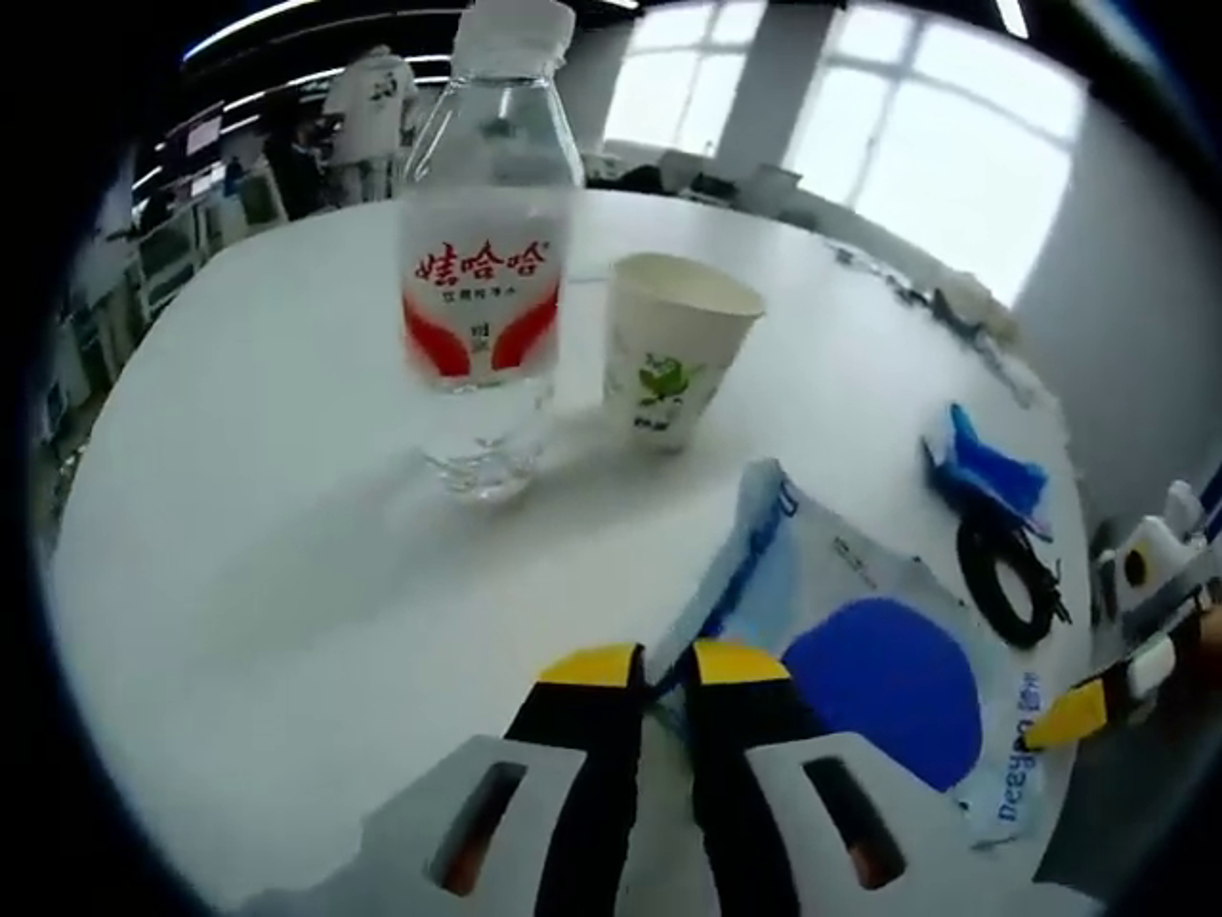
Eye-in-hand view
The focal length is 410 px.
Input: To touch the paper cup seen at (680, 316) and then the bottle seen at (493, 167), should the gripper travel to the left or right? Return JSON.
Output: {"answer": "left"}
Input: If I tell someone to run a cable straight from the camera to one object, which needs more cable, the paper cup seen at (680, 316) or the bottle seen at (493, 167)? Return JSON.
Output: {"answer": "the paper cup"}
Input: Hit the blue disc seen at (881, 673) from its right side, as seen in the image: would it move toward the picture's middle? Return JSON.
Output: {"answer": "yes"}
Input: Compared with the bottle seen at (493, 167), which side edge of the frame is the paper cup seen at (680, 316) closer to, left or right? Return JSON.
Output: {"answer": "right"}
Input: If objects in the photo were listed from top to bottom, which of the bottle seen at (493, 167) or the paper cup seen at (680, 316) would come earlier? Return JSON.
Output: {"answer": "the bottle"}
